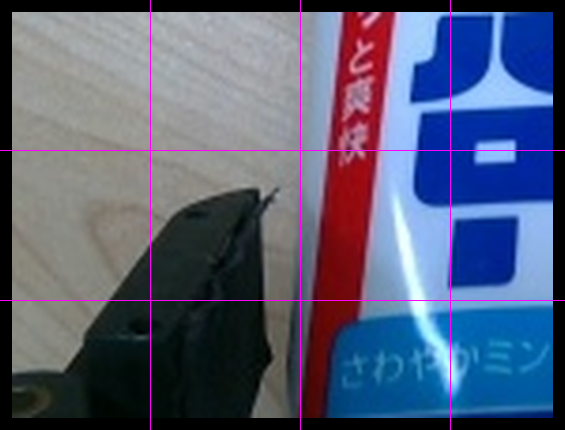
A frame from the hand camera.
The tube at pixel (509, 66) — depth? 92 millimeters
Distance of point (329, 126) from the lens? 99 millimeters
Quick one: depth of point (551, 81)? 90 millimeters
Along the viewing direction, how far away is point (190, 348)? 72 millimeters
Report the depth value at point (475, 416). 81 millimeters
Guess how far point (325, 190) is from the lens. 96 millimeters
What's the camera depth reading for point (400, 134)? 92 millimeters
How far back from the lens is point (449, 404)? 82 millimeters
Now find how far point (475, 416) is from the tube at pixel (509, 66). 40 millimeters
